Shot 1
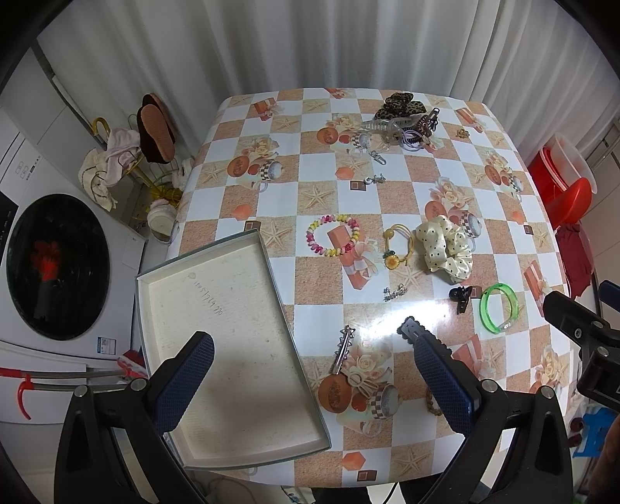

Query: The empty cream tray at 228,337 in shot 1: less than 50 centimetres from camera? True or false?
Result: True
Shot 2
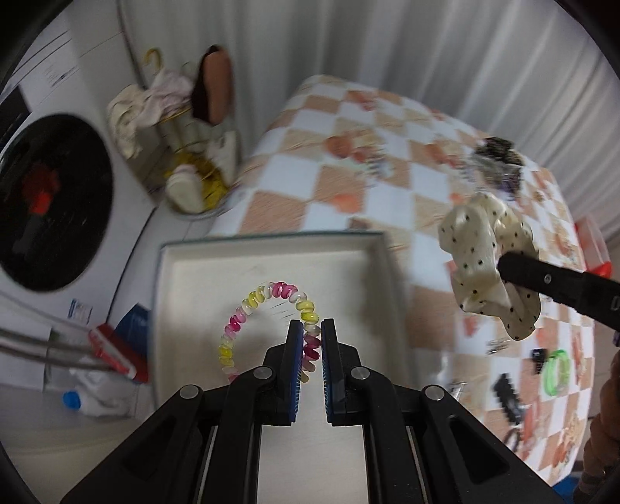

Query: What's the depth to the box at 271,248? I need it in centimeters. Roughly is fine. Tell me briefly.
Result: Close to 22 centimetres.
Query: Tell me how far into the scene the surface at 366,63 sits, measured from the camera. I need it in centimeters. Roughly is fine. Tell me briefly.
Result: Looks like 47 centimetres.
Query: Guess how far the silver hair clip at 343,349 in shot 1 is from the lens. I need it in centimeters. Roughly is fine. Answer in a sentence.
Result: It's 29 centimetres away.
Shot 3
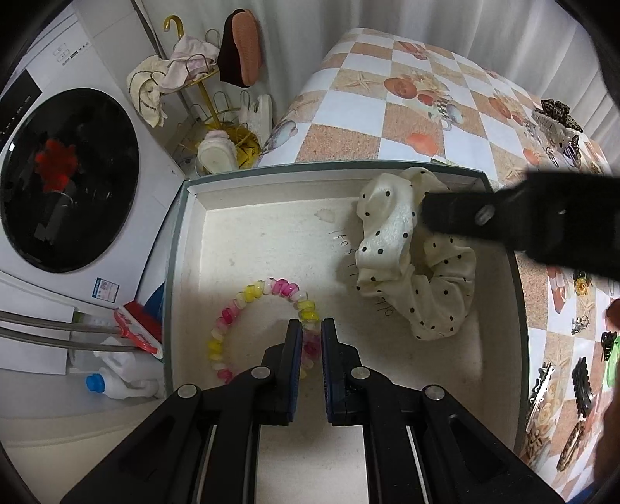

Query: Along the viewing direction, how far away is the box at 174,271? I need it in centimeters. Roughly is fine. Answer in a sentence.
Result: The box at 174,271 sits about 12 centimetres away.
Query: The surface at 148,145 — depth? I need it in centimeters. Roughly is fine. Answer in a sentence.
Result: It's roughly 59 centimetres from the lens.
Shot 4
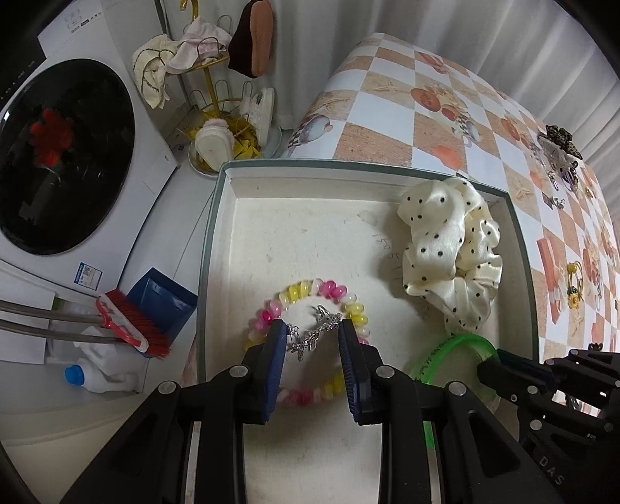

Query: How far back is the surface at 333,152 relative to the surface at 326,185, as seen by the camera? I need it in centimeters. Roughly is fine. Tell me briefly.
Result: About 3 centimetres.
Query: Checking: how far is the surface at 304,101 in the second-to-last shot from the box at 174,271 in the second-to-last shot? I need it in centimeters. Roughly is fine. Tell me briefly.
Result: About 21 centimetres.
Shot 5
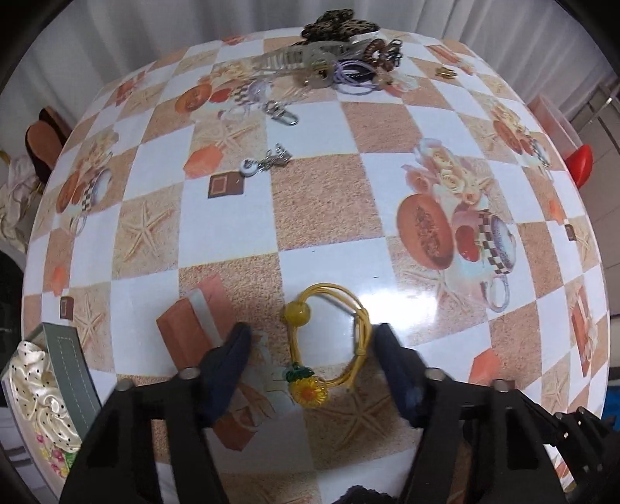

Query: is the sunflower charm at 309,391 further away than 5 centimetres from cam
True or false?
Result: True
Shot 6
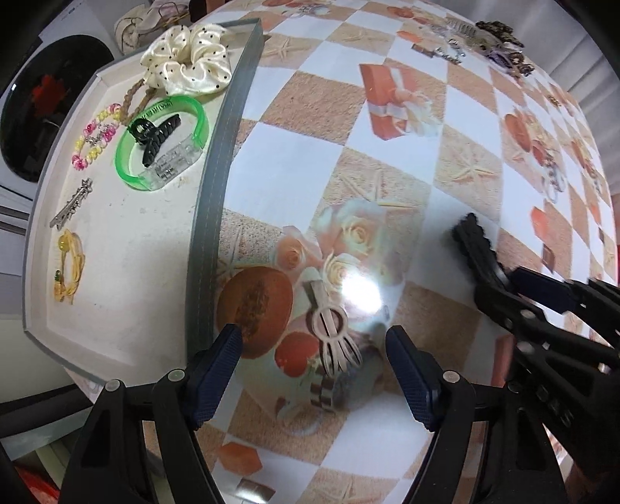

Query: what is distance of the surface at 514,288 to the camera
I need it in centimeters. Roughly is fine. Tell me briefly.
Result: 12 centimetres, roughly.
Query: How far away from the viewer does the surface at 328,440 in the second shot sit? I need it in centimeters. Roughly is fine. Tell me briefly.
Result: Approximately 17 centimetres.
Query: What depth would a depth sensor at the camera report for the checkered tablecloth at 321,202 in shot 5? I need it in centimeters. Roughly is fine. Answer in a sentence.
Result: That's 15 centimetres.
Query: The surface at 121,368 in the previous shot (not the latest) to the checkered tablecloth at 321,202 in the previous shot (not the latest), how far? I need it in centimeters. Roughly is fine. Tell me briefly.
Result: ~18 centimetres
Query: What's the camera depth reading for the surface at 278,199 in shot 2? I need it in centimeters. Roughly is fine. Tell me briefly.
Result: Around 26 centimetres.
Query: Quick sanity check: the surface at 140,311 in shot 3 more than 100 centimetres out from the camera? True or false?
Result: False
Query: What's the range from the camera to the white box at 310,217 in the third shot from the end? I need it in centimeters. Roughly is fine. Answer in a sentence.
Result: I'd say 15 centimetres.
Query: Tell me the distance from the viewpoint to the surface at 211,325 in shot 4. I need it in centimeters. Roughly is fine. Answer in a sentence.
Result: It's roughly 11 centimetres from the lens.
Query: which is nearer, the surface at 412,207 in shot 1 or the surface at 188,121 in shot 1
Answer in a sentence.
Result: The surface at 412,207 in shot 1 is closer to the camera.
